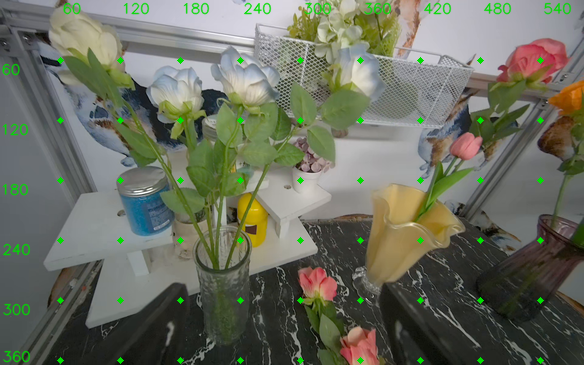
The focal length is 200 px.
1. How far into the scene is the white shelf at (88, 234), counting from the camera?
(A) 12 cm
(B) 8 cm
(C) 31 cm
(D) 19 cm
C
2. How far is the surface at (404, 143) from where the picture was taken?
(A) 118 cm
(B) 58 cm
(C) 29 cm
B
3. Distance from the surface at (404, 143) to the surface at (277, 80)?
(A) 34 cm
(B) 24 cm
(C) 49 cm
C
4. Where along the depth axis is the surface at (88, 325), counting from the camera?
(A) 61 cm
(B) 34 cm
B
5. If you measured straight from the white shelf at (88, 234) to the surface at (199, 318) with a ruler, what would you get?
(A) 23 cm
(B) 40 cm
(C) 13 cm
A
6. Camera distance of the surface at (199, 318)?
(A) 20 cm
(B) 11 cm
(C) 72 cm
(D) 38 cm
D
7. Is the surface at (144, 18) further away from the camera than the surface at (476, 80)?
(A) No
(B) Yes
A
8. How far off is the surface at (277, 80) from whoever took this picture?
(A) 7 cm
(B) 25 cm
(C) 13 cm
B
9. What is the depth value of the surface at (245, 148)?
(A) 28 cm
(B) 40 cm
A
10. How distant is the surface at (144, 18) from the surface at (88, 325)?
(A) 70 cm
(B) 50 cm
B
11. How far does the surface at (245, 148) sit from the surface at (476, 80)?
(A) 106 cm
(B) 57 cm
B
